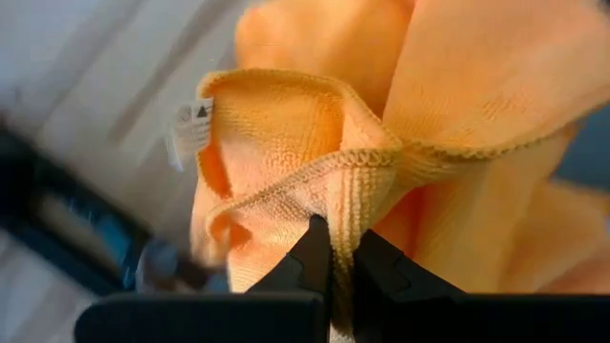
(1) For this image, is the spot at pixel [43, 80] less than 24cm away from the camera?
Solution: nope
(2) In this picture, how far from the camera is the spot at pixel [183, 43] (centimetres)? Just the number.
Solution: 31.3
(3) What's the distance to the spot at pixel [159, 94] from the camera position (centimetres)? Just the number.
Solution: 31.4
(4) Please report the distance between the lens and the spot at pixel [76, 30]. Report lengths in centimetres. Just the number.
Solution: 31.2
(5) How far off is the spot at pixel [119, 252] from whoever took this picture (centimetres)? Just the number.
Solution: 28.5
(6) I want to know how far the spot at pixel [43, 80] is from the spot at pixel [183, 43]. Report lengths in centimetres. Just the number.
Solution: 14.8
